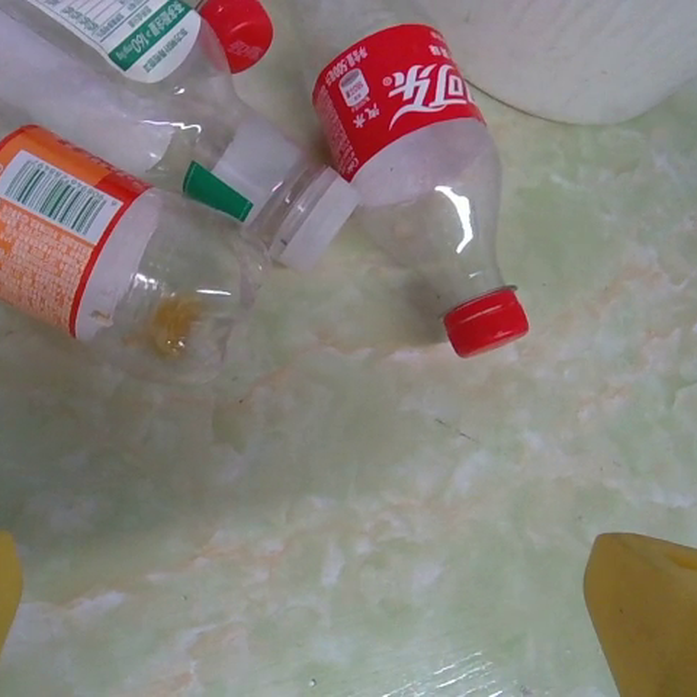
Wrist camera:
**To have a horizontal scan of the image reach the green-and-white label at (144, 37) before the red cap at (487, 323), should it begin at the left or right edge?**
Left.

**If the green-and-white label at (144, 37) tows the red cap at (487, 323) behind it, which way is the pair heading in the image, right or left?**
Left.

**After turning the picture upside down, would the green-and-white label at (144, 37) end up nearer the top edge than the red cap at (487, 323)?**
No.

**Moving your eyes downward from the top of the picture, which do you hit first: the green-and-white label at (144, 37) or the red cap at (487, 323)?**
The green-and-white label.

